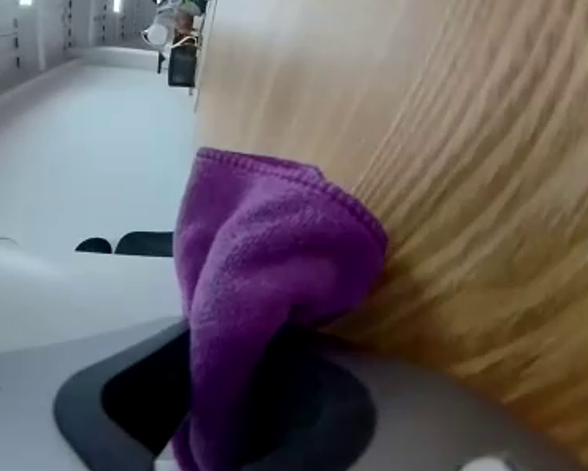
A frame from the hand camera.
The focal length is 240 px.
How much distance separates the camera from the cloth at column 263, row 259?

7.9 centimeters.

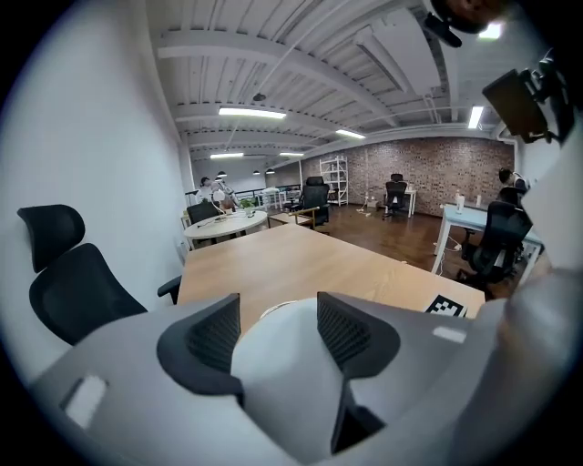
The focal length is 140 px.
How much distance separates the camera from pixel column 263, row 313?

37.5 centimeters.

